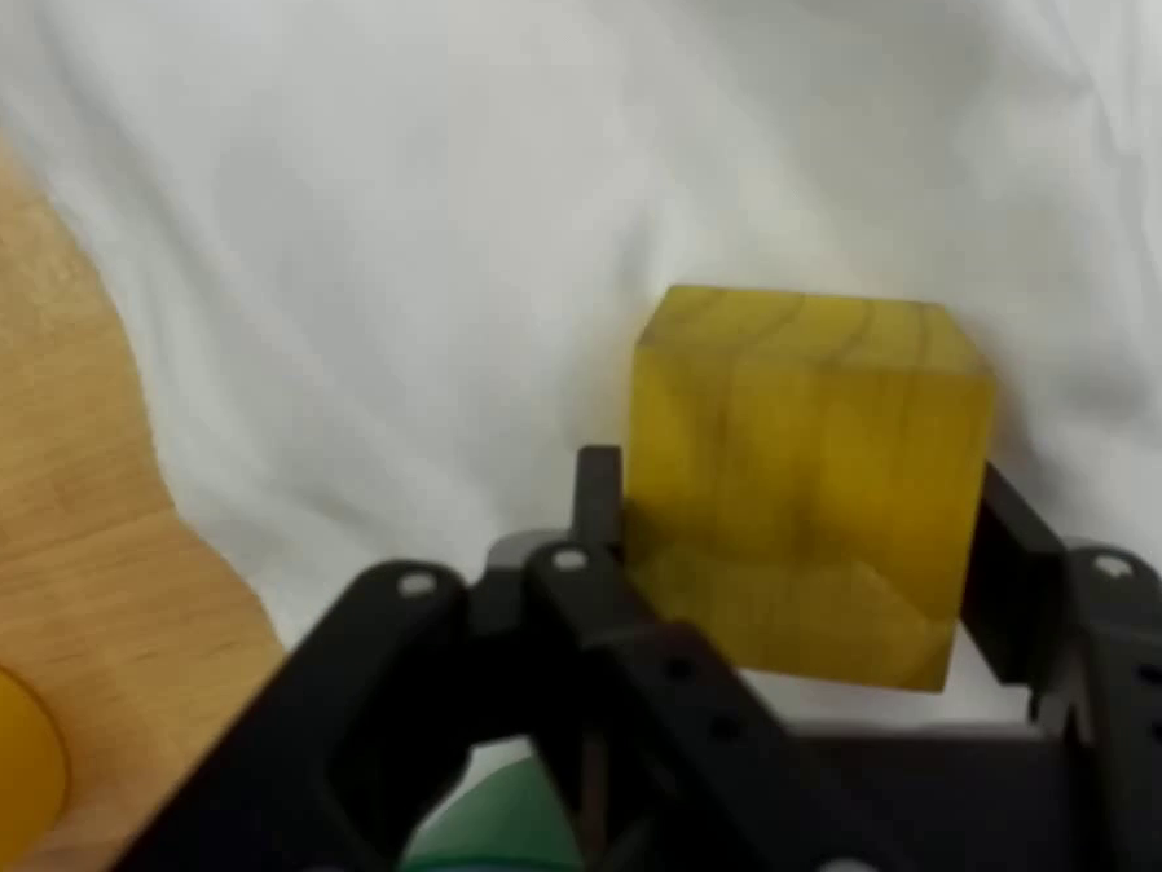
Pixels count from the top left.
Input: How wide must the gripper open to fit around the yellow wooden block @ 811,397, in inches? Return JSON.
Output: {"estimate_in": 2.1}
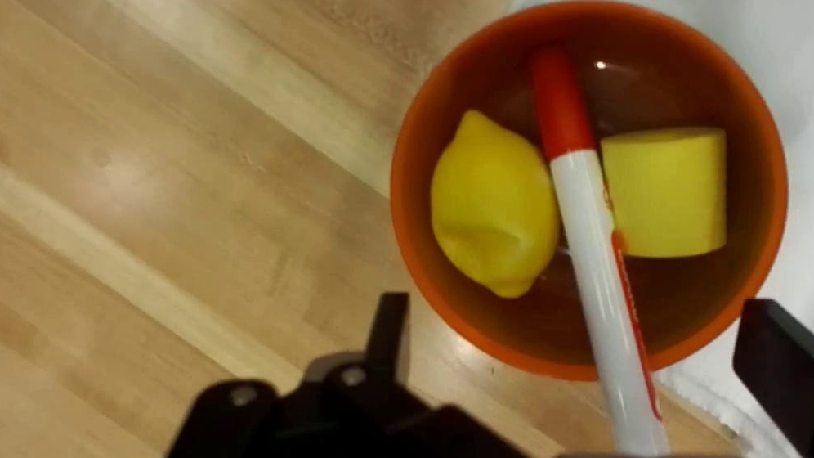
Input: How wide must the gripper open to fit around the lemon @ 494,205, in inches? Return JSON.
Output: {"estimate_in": 1.9}
